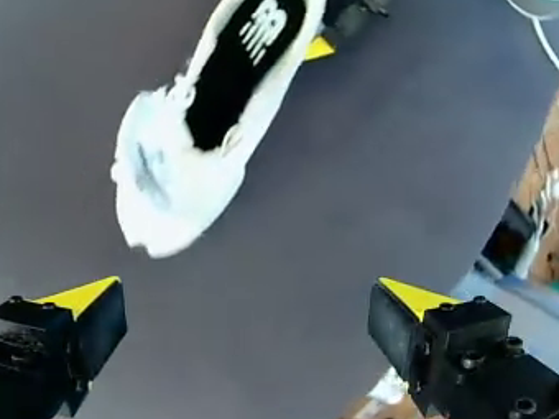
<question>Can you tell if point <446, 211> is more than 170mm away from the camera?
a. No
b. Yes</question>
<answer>b</answer>
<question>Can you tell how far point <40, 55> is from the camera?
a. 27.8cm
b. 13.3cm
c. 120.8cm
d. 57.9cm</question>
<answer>a</answer>
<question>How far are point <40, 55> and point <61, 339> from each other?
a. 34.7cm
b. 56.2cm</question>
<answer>a</answer>
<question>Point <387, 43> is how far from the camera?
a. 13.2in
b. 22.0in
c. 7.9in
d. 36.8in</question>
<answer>a</answer>
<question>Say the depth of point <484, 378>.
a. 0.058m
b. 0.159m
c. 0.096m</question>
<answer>a</answer>
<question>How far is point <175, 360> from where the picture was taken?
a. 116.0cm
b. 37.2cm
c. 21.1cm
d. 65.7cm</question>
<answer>b</answer>
